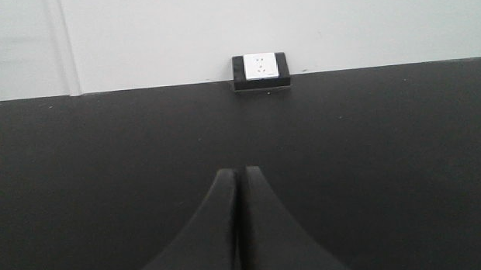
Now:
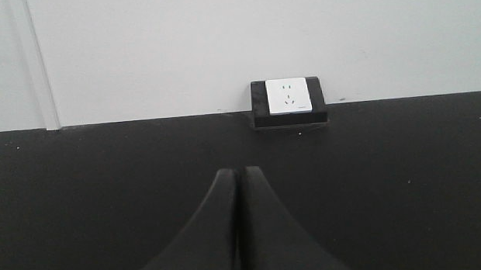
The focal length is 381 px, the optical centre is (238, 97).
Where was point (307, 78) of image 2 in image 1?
[276, 53]
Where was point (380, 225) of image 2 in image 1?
[315, 139]
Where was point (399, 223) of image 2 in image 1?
[327, 138]
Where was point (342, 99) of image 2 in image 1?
[304, 70]
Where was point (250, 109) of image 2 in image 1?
[232, 78]
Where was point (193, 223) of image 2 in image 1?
on the gripper
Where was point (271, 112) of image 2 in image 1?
[247, 78]
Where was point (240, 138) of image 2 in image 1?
[223, 97]
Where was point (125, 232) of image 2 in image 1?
[141, 149]
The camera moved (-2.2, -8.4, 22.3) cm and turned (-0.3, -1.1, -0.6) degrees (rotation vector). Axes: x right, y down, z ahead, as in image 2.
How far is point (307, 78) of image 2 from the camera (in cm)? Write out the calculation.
Same point in image 1: (276, 53)
Lens distortion: small
Without the rotation = (276, 53) rotated by (0.3, 1.1, 0.6) degrees = (284, 51)
Parallax in y = 51 − 78 = -27 px
Pixels from centre = 51 − 97 = -46 px
Depth = (focal length × move down − pixels from centre × move ahead) ÷ parallax = (381 × (-8.4) − (-46) × 22.3) ÷ (-27) = (-3200.4 − (-1025.8)) ÷ (-27) = -2174.6 ÷ (-27) = 80.5 cm
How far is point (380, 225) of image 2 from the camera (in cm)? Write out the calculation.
Same point in image 1: (315, 139)
Lens distortion: small
Without the rotation = (315, 139) rotated by (0.3, 1.1, 0.6) degrees = (322, 138)
Parallax in y = 138 − 225 = -87 px
Pixels from centre = 138 − 97 = 41 px
Depth = (focal length × move down − pixels from centre × move ahead) ÷ parallax = (381 × (-8.4) − 41 × 22.3) ÷ (-87) = (-3200.4 − 914.3) ÷ (-87) = -4114.7 ÷ (-87) = 47.3 cm
